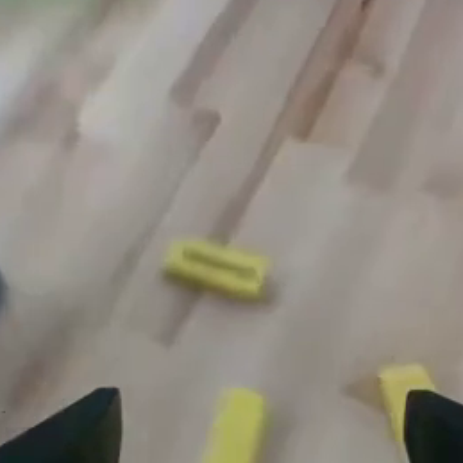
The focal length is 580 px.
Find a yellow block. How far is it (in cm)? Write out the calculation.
Pixel: (208, 263)
Endpoints: (168, 254), (264, 281)
Apparent size = √((264 - 168)² + (281 - 254)²) = 100 px
Physical size ≈ 5.4 cm
Depth = focal length · physical size / apparent size = 580 · 5.4 / 100 = 31.3 cm
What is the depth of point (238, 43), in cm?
39.7
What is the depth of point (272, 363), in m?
0.291
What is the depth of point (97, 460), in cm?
9.1
